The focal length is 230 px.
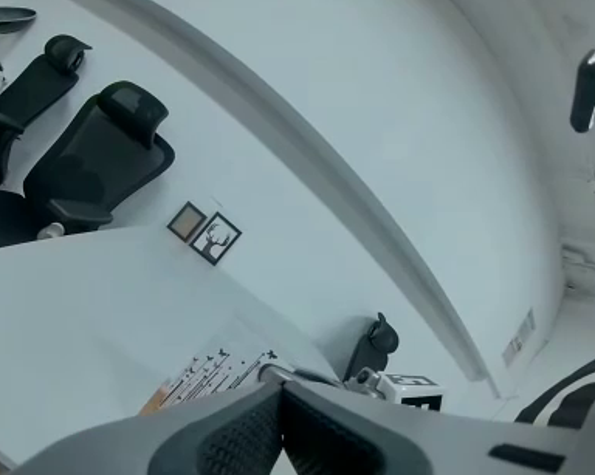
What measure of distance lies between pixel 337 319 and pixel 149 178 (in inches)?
41.72

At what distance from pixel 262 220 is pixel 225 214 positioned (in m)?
0.164

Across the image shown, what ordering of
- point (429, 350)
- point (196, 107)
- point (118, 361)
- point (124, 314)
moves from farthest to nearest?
point (429, 350)
point (196, 107)
point (124, 314)
point (118, 361)

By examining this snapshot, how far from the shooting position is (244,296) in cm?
89.5

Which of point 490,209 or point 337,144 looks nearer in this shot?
point 337,144

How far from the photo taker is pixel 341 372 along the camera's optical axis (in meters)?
1.183

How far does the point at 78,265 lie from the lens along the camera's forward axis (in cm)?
27.8

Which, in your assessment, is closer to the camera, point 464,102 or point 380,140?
point 380,140

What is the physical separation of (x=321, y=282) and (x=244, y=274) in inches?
14.66

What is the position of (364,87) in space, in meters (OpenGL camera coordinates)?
(0.296, 0.664, -0.952)

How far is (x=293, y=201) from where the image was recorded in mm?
1054

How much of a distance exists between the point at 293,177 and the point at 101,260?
2.738ft

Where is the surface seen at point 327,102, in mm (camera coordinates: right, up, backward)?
(126, 553, -914)

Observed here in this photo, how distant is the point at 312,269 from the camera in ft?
3.595

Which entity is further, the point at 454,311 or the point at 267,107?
the point at 454,311

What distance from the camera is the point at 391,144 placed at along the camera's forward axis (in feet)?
3.274

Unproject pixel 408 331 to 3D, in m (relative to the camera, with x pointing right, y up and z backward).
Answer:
(0.678, -0.551, -1.267)

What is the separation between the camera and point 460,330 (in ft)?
4.187

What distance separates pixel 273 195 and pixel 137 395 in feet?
3.020

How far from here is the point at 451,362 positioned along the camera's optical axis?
1417mm

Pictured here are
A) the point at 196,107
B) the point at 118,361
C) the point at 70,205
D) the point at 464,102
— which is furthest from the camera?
the point at 464,102

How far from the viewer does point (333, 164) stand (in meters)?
1.025

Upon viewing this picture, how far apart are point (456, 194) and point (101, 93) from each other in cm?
164.5
